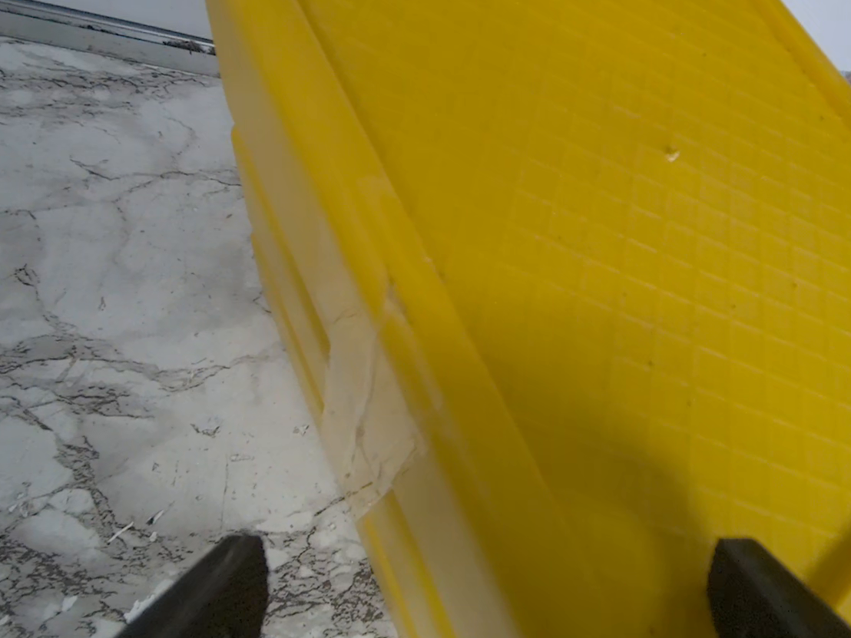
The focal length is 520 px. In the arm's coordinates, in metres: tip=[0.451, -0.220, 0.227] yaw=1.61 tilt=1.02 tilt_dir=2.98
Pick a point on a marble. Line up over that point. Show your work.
Marble: pixel (25, 405)
Where the gripper would land: (486, 562)
Gap right in the picture ≈ -0.172 m
Gap up in the picture ≈ 0.069 m
Picture right, in the arm's axes = (cos(yaw), sin(yaw)) = (cos(1.61), sin(1.61)) = (-0.039, 0.999)
Picture up, in the arm's axes = (-sin(yaw), cos(yaw)) = (-0.999, -0.039)
Move = gap right × picture right + gap up × picture up = -0.172 × (-0.039, 0.999) + 0.069 × (-0.999, -0.039) = (-0.062, -0.175) m
Target = tip + move = (0.451, -0.220) + (-0.062, -0.175) = (0.389, -0.395) m
Length of the move = √((-0.062)² + (-0.175)²) = 0.186 m
Lined up before the move (within 0.02 m)? 0.186 ≥ 0.02, so no
